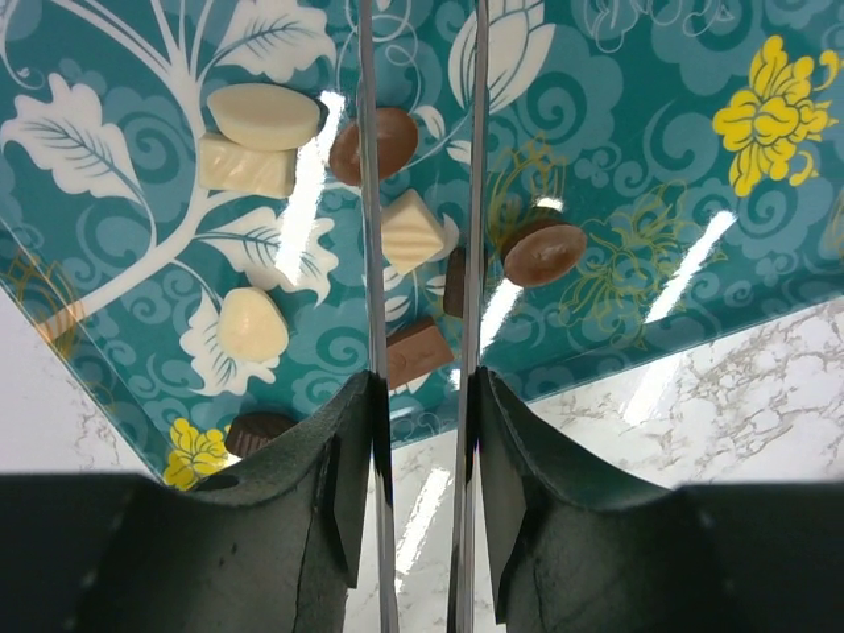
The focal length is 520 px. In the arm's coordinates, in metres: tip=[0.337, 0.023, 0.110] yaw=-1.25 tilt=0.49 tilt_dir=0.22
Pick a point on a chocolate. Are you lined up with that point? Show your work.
Chocolate: pixel (417, 350)
Spot straight below the gripper: (415, 280)
Error right in the picture ≈ 0.000 m
Error up in the picture ≈ -0.029 m
Picture right, in the arm's axes = (cos(yaw), sin(yaw)) = (cos(-1.25), sin(-1.25)) = (0.315, -0.949)
Picture up, in the arm's axes = (-sin(yaw), cos(yaw)) = (0.949, 0.315)
Move = error right × picture right + error up × picture up = 0.000 × (0.315, -0.949) + (-0.029) × (0.949, 0.315) = (-0.028, -0.009) m
Goal = tip + move = (0.337, 0.023) + (-0.028, -0.009) = (0.309, 0.014) m
Length of the move = √((-0.028)² + (-0.009)²) = 0.029 m
Lined up (within 0.02 m)? 0.029 ≥ 0.02, so no
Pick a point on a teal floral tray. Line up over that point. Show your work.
Teal floral tray: pixel (681, 128)
Spot straight below the gripper: (415, 280)
Error right in the picture ≈ 0.112 m
Error up in the picture ≈ 0.065 m
Picture right, in the arm's axes = (cos(yaw), sin(yaw)) = (cos(-1.25), sin(-1.25)) = (0.315, -0.949)
Picture up, in the arm's axes = (-sin(yaw), cos(yaw)) = (0.949, 0.315)
Move = error right × picture right + error up × picture up = 0.112 × (0.315, -0.949) + 0.065 × (0.949, 0.315) = (0.097, -0.086) m
Goal = tip + move = (0.337, 0.023) + (0.097, -0.086) = (0.434, -0.063) m
Length of the move = √(0.097² + (-0.086)²) = 0.130 m
Lined up before the move (within 0.02 m)? 0.130 ≥ 0.02, so no
